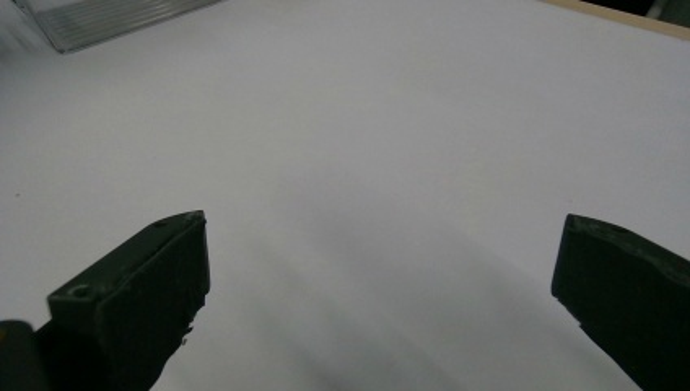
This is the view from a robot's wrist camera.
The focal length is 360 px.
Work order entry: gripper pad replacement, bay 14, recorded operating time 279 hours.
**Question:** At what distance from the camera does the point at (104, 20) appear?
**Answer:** 31.6 centimeters

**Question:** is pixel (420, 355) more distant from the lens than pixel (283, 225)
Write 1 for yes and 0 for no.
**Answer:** 0

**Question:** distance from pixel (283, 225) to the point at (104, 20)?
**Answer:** 29.3 centimeters

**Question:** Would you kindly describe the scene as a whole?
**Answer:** The view looks across a broad, pale surface that is mostly bare and marked by soft shadows. Two dark gripper fingers enter from the lower left and lower right, held apart with nothing between them. A clear, ridged item is partly visible at the upper left, and a light brown edge borders the surface at the upper right.

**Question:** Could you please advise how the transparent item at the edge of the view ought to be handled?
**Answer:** It should be grasped gently and steadily, since clear material of this kind may crack or scratch.

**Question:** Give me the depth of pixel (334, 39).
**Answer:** 29.3 centimeters

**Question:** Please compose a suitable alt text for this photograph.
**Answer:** A pale, nearly empty work surface seen between two open black gripper fingers, with a clear ridged item at the top left.

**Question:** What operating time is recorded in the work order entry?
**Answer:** The recorded operating time is 279 hours.

